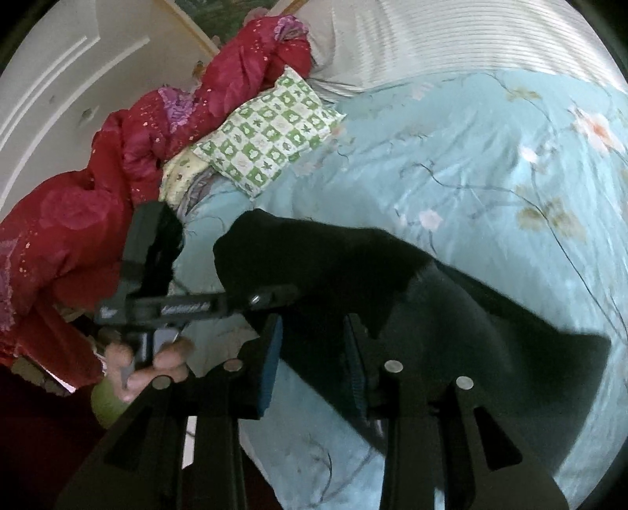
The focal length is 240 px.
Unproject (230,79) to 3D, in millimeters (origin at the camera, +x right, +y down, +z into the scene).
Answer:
(-206, -449, 460)

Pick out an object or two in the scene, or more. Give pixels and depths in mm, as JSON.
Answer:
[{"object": "bed", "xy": [471, 157], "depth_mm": 238}]

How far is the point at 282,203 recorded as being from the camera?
0.435 metres

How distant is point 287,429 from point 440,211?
262 mm

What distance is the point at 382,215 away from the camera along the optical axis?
27.7cm

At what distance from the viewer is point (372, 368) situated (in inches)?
3.07

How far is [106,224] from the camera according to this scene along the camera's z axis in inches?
13.71

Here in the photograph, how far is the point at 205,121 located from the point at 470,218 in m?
0.583

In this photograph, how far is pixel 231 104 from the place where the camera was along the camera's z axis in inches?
19.31

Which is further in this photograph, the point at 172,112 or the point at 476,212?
the point at 172,112

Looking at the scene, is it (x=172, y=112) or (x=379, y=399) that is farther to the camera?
(x=172, y=112)

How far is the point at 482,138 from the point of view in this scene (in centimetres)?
23.7

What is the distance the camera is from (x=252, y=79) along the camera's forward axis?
481 mm

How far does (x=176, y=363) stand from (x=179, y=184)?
49.9 cm

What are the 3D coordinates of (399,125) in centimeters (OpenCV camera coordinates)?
(16.1, -24.3, 37.6)

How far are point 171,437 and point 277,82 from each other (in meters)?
0.683

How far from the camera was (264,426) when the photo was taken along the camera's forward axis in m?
0.184

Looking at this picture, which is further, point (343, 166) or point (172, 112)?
point (172, 112)
